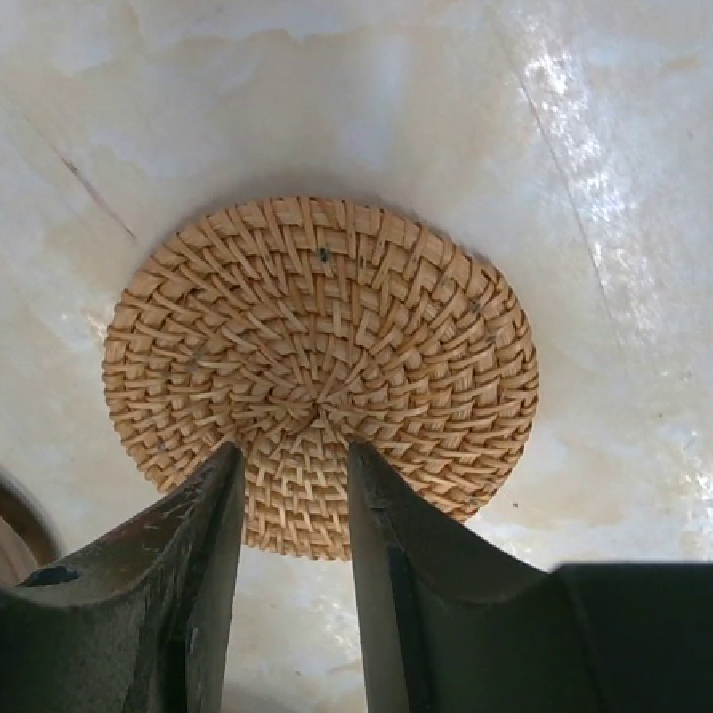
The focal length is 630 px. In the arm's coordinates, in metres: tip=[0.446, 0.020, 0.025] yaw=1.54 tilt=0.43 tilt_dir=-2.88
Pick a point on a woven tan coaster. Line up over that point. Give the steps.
Woven tan coaster: pixel (299, 325)
Where the gripper would land: (298, 445)
Gap right in the picture ≈ 0.000 m
Gap up in the picture ≈ 0.031 m
Picture right, in the arm's axes = (cos(yaw), sin(yaw)) = (cos(1.54), sin(1.54)) = (0.031, 1.000)
Picture up, in the arm's axes = (-sin(yaw), cos(yaw)) = (-1.000, 0.031)
Move = gap right · picture right + gap up · picture up = 0.000 · (0.031, 1.000) + 0.031 · (-1.000, 0.031) = (-0.031, 0.001) m
Goal = tip + move = (0.446, 0.020) + (-0.031, 0.001) = (0.415, 0.021) m
Length of the move = √((-0.031)² + 0.001²) = 0.031 m
Already lined up (within 0.02 m)? 0.031 ≥ 0.02, so no
